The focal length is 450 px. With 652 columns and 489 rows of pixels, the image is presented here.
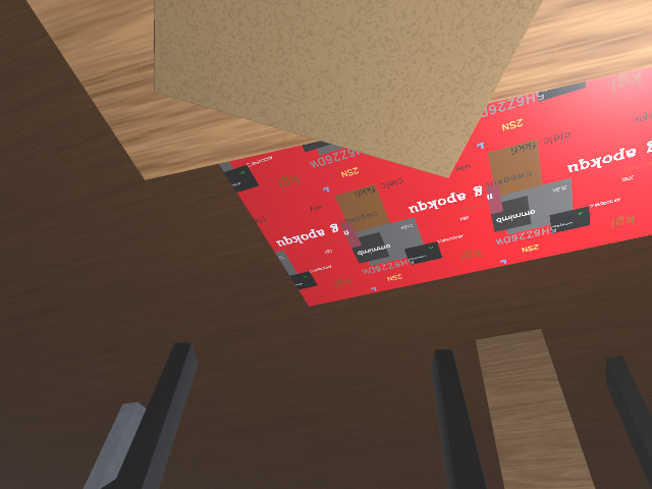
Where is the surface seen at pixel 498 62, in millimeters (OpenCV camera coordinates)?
(122, -129, 311)

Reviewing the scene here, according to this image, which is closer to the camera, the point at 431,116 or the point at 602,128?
the point at 431,116

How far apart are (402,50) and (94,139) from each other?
1332 mm

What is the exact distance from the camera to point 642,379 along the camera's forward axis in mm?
1948

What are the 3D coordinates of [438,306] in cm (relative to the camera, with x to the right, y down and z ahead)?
(44.6, 24.4, 174.8)

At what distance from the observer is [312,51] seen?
31.9cm

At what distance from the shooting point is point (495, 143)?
17.82 inches

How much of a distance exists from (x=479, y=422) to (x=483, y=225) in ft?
6.957

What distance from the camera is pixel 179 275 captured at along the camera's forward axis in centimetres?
176.3

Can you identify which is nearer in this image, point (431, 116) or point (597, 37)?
point (431, 116)

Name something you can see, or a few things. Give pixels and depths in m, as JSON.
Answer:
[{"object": "box", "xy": [345, 67], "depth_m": 0.324}]

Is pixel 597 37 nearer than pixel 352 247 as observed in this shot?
Yes

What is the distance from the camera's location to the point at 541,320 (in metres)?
1.749

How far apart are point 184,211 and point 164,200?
0.074 m

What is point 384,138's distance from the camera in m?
0.358

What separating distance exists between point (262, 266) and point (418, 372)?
0.920 meters

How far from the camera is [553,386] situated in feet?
5.224

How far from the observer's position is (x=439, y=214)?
0.518 m
